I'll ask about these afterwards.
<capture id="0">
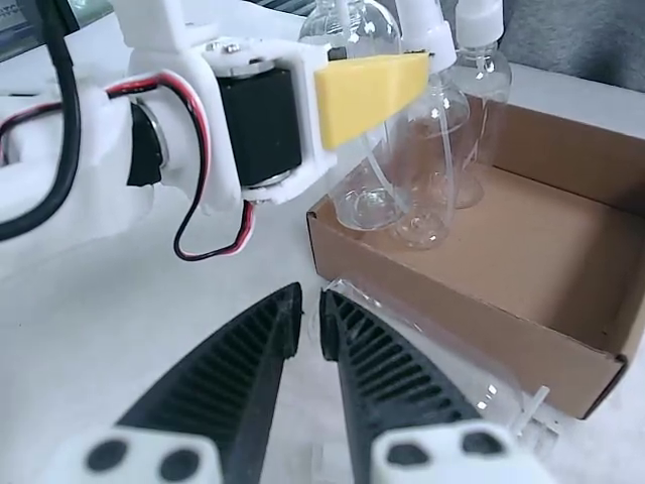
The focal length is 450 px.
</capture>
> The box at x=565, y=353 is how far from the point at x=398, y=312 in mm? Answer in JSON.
{"estimate_mm": 87}
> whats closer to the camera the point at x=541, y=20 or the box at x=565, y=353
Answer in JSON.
{"estimate": "box at x=565, y=353"}
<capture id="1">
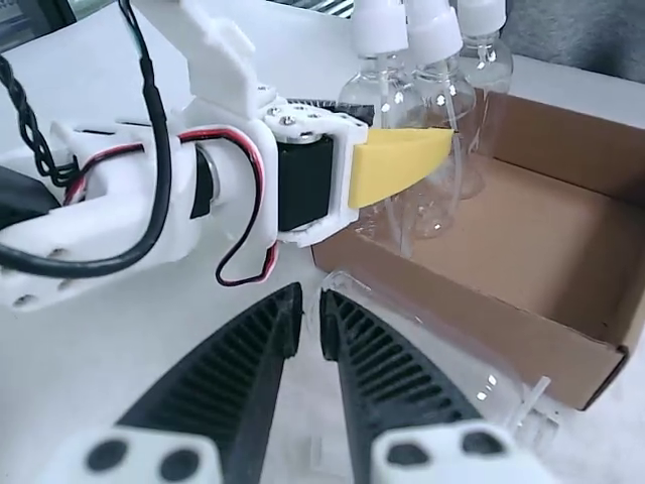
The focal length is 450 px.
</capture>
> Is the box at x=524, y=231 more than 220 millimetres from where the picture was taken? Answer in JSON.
{"estimate": true}
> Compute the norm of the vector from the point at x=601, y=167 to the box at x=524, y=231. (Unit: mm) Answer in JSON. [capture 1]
{"estimate_mm": 63}
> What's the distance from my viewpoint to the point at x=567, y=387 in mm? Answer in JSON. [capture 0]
{"estimate_mm": 207}
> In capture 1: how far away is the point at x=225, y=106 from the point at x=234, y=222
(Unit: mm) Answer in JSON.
{"estimate_mm": 41}
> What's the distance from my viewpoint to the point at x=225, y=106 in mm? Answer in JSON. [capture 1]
{"estimate_mm": 158}
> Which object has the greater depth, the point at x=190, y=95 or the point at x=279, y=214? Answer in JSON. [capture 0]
{"estimate": "point at x=279, y=214"}
